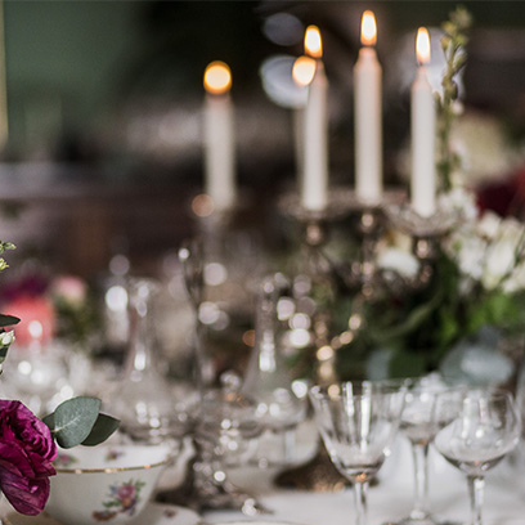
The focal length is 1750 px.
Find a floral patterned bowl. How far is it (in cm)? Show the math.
Position in the image: (104, 487)
Opposite edges: (48, 512), (169, 456)
Size in pixels = sqrt((169 - 48)^2 + (512 - 456)^2) = 133 px
Real size ≈ 13.1 cm
Distance = focal length * real size / size in pixels = 1750 * 13.1 / 133 = 172.4 cm
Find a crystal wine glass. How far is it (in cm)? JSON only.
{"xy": [358, 431], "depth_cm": 168.9}
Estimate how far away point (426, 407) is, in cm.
179.7
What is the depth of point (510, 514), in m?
1.858
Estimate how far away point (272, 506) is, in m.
1.911
